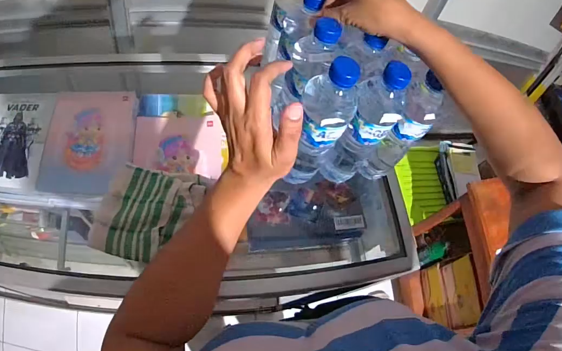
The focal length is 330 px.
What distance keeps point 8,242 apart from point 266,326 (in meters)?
1.380

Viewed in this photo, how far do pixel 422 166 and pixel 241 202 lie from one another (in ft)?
4.819

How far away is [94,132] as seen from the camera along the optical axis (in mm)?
525

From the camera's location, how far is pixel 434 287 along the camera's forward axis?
1.286m

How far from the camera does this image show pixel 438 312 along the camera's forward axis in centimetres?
124.3

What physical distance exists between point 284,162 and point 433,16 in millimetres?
1229

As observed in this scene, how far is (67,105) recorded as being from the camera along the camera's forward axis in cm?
52.9

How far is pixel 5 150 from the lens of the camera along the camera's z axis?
457mm

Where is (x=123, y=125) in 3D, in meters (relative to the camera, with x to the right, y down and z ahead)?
(-0.284, -0.084, 0.549)

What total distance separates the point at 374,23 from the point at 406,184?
52.16 inches

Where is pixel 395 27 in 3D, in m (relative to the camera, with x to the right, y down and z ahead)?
(0.122, -0.145, 0.304)

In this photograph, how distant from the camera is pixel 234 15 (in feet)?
3.462

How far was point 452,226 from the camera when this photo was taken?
135.3 centimetres

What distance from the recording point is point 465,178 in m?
1.413

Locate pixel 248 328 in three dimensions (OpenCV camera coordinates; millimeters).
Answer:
(-31, 176, 350)

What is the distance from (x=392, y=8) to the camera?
0.301 meters

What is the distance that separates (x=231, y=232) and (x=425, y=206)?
4.364ft
